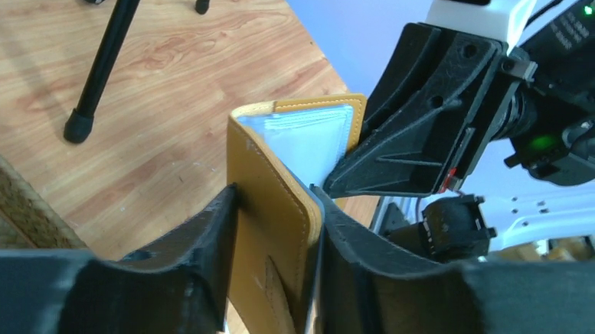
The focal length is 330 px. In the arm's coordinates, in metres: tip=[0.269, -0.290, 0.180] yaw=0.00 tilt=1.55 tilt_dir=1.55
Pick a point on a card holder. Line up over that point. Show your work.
Card holder: pixel (291, 137)
Going straight down, the gripper lands at: (132, 278)
Offset right in the picture ≈ 0.000 m
Offset up in the picture ≈ 0.025 m
Picture right, in the arm's axes = (cos(yaw), sin(yaw)) = (cos(0.00), sin(0.00)) = (1.000, 0.000)
Picture up, in the arm's axes = (-sin(yaw), cos(yaw)) = (0.000, 1.000)
Move = offset right * picture right + offset up * picture up = 0.000 * (1.000, 0.000) + 0.025 * (0.000, 1.000) = (0.000, 0.025) m
Goal = tip + move = (0.269, -0.290) + (0.000, 0.025) = (0.269, -0.265) m
Distance to move = sqrt(0.000^2 + 0.025^2) = 0.025 m
Lined up before moving (within 0.02 m)? 0.025 >= 0.02, so no
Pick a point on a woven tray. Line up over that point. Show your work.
Woven tray: pixel (9, 221)
Going straight down, the gripper lands at: (132, 278)
Offset right in the picture ≈ -0.090 m
Offset up in the picture ≈ 0.016 m
Picture right, in the arm's axes = (cos(yaw), sin(yaw)) = (cos(0.00), sin(0.00)) = (1.000, 0.000)
Picture up, in the arm's axes = (-sin(yaw), cos(yaw)) = (0.000, 1.000)
Move = offset right * picture right + offset up * picture up = -0.090 * (1.000, 0.000) + 0.016 * (0.000, 1.000) = (-0.090, 0.016) m
Goal = tip + move = (0.269, -0.290) + (-0.090, 0.016) = (0.179, -0.274) m
Distance to move = sqrt((-0.090)^2 + 0.016^2) = 0.091 m
Lined up before moving (within 0.02 m)? 0.091 >= 0.02, so no
